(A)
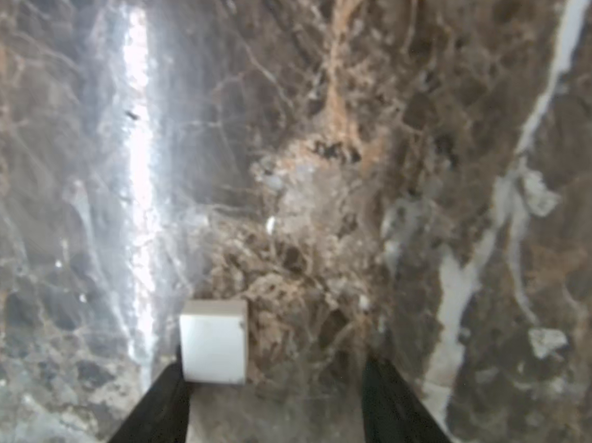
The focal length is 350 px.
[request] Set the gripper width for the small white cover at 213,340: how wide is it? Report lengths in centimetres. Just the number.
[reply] 1.8
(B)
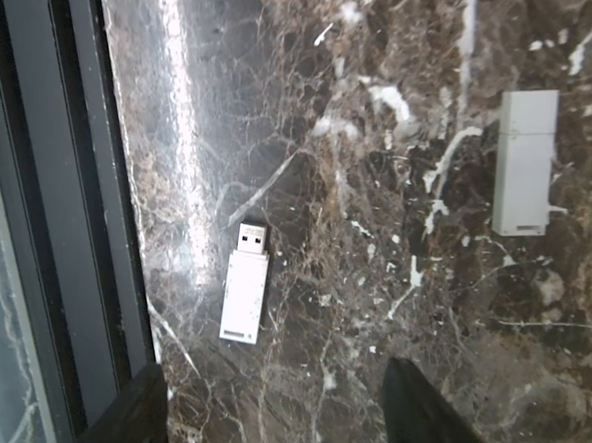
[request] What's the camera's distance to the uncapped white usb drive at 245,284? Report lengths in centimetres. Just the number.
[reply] 16.0
